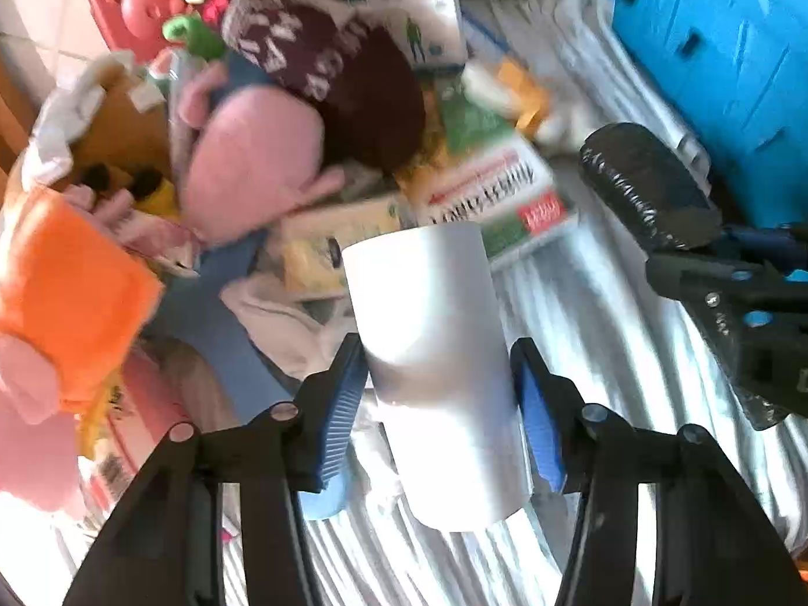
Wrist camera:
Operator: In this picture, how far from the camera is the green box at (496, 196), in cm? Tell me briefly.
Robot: The green box at (496, 196) sits 20.0 cm from the camera.
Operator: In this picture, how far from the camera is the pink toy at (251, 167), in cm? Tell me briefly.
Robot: The pink toy at (251, 167) sits 18.4 cm from the camera.
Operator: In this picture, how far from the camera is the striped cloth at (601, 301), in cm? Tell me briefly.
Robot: The striped cloth at (601, 301) sits 19.9 cm from the camera.
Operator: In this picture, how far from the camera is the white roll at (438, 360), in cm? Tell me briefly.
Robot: The white roll at (438, 360) sits 9.5 cm from the camera.
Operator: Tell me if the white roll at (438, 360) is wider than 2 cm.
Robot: yes
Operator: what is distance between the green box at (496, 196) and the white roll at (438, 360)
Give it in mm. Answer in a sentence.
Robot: The distance separating the green box at (496, 196) and the white roll at (438, 360) is roughly 126 mm.
